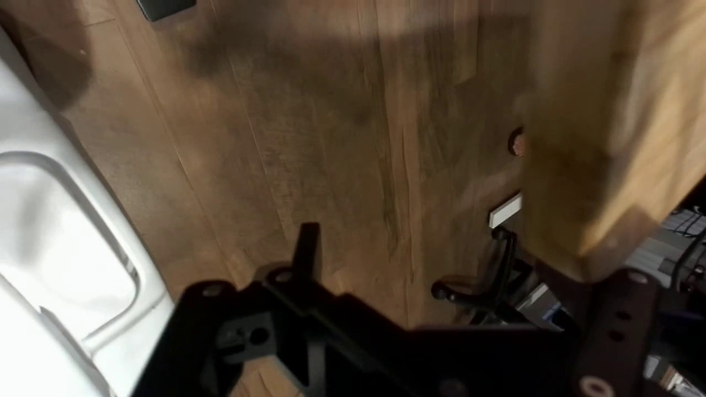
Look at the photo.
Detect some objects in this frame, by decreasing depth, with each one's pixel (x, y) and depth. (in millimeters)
- black office chair base: [512, 273]; 1823 mm
- round brown object: [516, 141]; 1469 mm
- wooden table: [616, 128]; 73 mm

